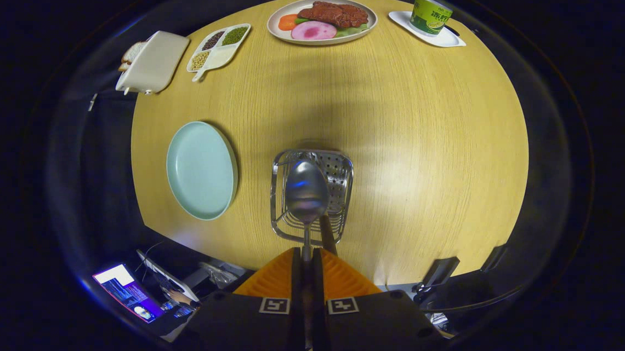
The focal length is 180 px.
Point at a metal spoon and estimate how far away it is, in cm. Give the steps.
Location: (306, 184)
Endpoints: (289, 210), (325, 210)
Size in pixels = 325 - 289 = 36 px
True size ≈ 3.0 cm
Distance from the camera = focal length · true size / size in pixels = 180 · 3.0 / 36 = 15.0 cm
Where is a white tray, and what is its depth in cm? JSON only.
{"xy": [225, 57], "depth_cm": 24.3}
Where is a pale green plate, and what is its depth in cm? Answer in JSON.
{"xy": [201, 162], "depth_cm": 30.0}
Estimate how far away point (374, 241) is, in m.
0.25
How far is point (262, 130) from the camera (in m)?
0.26
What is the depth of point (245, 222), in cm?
30.6
